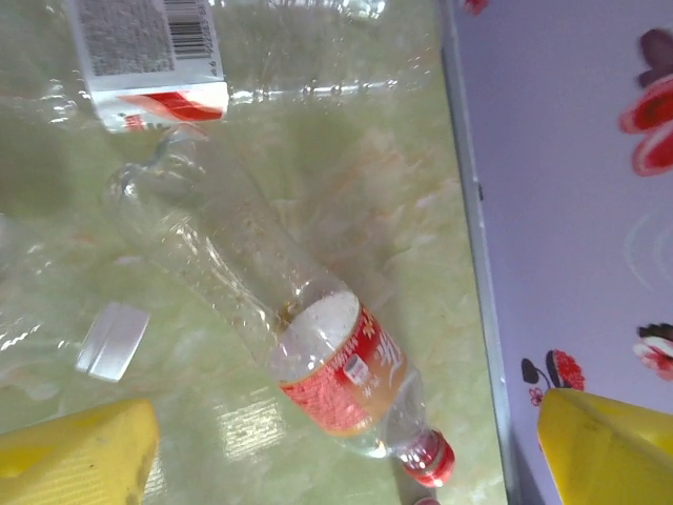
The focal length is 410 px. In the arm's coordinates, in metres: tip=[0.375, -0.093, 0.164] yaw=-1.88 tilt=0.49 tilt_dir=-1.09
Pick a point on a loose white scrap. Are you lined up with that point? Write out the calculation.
Loose white scrap: pixel (110, 339)
Spot straight below the gripper: (253, 296)
Offset right in the picture ~ -0.066 m
Offset up in the picture ~ -0.004 m
Picture right, in the arm's axes = (cos(yaw), sin(yaw)) = (cos(-1.88), sin(-1.88)) = (-0.304, -0.953)
Picture up, in the arm's axes = (-sin(yaw), cos(yaw)) = (0.953, -0.304)
Move = offset right * picture right + offset up * picture up = -0.066 * (-0.304, -0.953) + (-0.004) * (0.953, -0.304) = (0.016, 0.064) m
Target = tip + move = (0.375, -0.093) + (0.016, 0.064) = (0.391, -0.029) m
Distance to move = sqrt(0.016**2 + 0.064**2) = 0.066 m
Lined up (within 0.02 m)? 0.066 >= 0.02, so no
